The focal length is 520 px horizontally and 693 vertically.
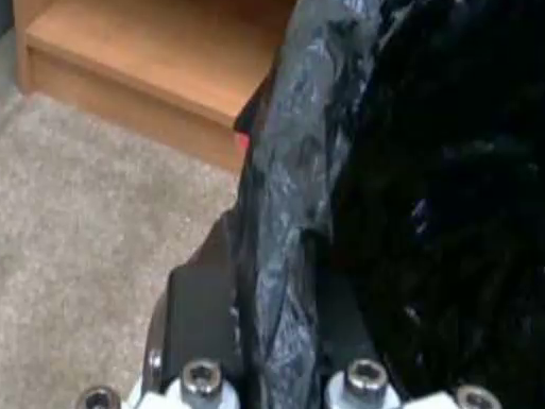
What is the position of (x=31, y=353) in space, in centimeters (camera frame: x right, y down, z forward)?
(-21.5, 9.9, 43.4)

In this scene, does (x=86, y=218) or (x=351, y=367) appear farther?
(x=86, y=218)

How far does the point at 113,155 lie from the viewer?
0.611 m

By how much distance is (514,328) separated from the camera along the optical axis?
22.1cm

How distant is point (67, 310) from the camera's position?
47.1 centimetres

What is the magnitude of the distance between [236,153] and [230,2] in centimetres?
21.9

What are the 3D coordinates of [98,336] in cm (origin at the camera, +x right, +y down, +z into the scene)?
(-16.2, 9.1, 46.1)

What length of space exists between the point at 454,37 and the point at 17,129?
22.32 inches

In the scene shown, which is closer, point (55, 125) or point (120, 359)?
point (120, 359)

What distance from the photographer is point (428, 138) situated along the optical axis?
0.618ft

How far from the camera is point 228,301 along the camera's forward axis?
4.26 inches

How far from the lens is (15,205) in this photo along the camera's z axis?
530mm

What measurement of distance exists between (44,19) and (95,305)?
30.6 centimetres

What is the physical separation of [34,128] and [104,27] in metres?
0.131

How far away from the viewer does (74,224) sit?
0.535 meters

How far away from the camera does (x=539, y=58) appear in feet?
0.606

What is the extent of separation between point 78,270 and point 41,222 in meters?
0.066

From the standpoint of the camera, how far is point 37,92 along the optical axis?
648 mm

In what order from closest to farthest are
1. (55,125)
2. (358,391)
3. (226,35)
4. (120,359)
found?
(358,391), (120,359), (55,125), (226,35)

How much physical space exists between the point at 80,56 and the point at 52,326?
0.267 meters

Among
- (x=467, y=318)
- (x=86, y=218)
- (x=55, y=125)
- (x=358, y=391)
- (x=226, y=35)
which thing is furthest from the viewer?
(x=226, y=35)

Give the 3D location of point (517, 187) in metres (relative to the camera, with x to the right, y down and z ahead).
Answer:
(0.089, -0.004, 0.206)

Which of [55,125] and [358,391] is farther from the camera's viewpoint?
[55,125]
